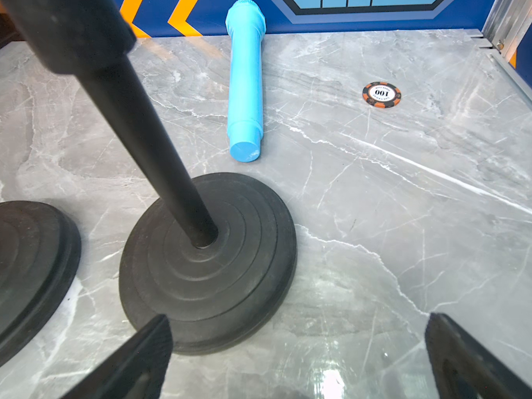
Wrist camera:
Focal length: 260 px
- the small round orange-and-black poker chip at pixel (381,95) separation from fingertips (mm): 248
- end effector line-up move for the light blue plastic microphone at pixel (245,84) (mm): 54 to the left, 52 up
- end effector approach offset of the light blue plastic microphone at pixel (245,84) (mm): 193
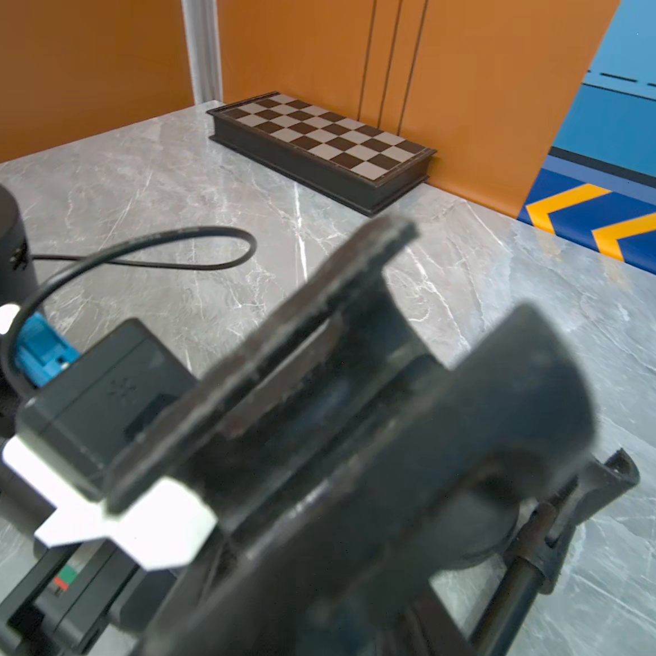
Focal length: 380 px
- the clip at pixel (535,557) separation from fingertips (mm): 175
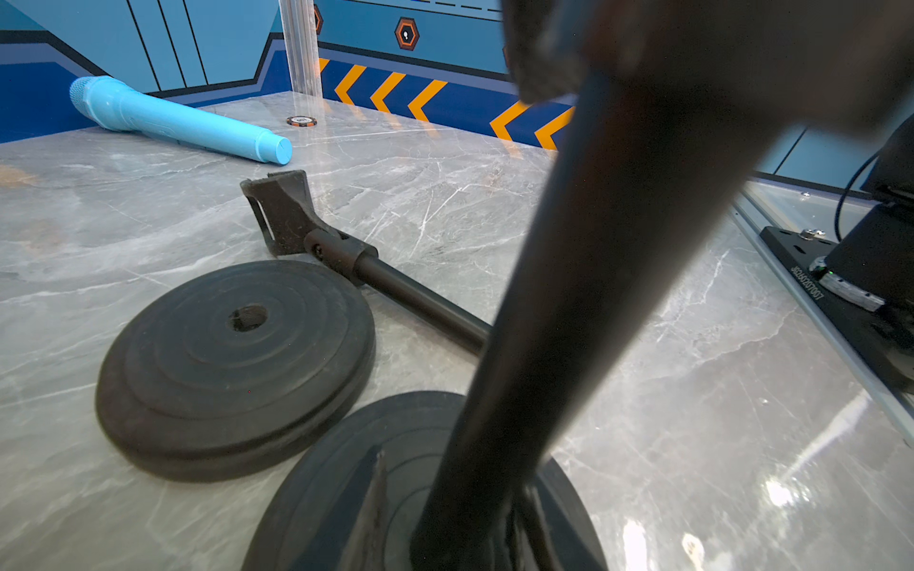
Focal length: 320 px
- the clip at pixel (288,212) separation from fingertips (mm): 168
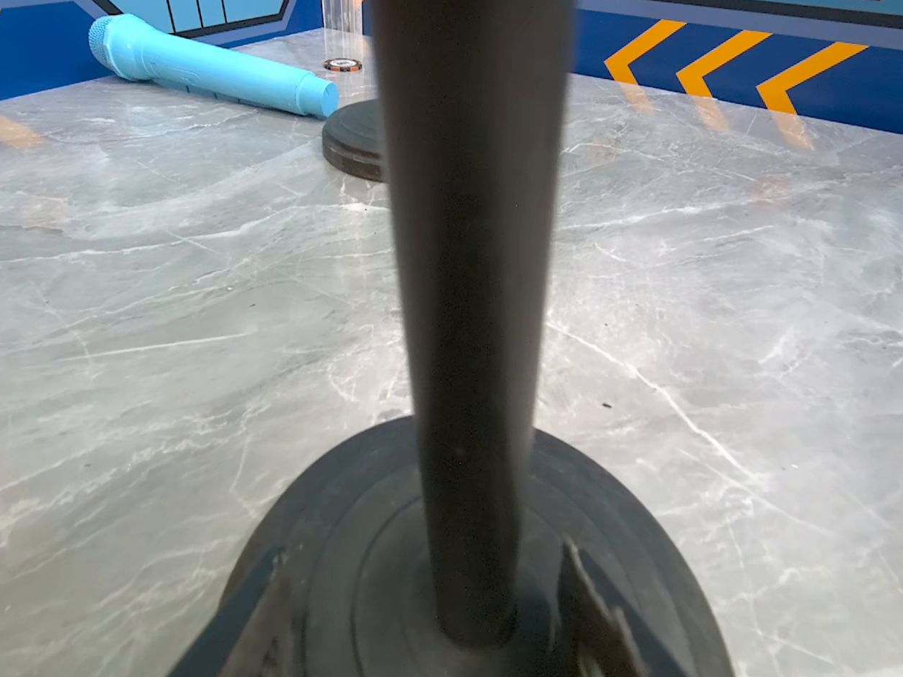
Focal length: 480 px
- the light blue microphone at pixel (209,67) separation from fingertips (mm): 411
